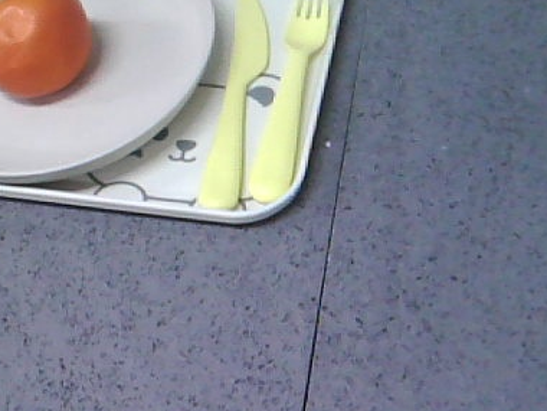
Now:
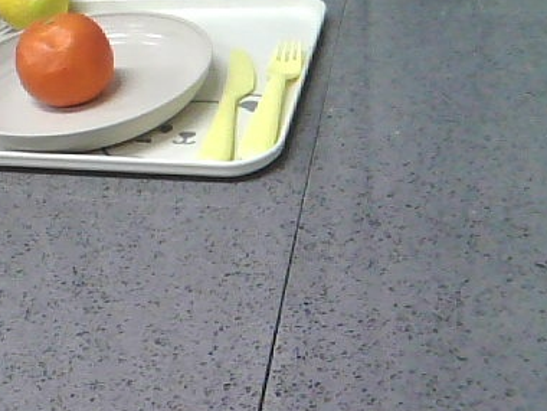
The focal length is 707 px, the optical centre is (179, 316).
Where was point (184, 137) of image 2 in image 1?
[183, 150]
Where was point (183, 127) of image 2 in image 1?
[181, 132]
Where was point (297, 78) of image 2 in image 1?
[321, 49]
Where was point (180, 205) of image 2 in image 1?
[181, 263]
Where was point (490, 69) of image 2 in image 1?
out of view
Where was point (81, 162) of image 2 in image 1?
[61, 196]
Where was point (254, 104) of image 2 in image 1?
[267, 94]
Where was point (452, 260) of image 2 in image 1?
[502, 373]
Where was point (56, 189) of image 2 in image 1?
[35, 228]
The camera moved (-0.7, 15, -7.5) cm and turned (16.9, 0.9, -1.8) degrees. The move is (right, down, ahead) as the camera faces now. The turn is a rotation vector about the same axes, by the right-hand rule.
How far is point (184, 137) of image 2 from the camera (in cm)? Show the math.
In image 1: (183, 150)
Lens distortion: small
Without the rotation = (183, 150) rotated by (-16.9, -0.9, 1.8) degrees = (174, 362)
Shift in y = 362 - 137 = 225 px
Pixels from centre = 362 - 316 = 46 px
Depth = (focal length * move down - pixels from centre * move ahead) / shift = (707 * 15 - 46 * (-7.5)) / 225 = (10605 - (-345)) / 225 = 10950 / 225 = 48.7 cm
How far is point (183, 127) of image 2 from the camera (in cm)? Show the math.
In image 1: (181, 132)
Lens distortion: small
Without the rotation = (181, 132) rotated by (-16.9, -0.9, 1.8) degrees = (172, 344)
Shift in y = 344 - 127 = 217 px
Pixels from centre = 344 - 316 = 28 px
Depth = (focal length * move down - pixels from centre * move ahead) / shift = (707 * 15 - 28 * (-7.5)) / 217 = (10605 - (-210)) / 217 = 10815 / 217 = 49.8 cm
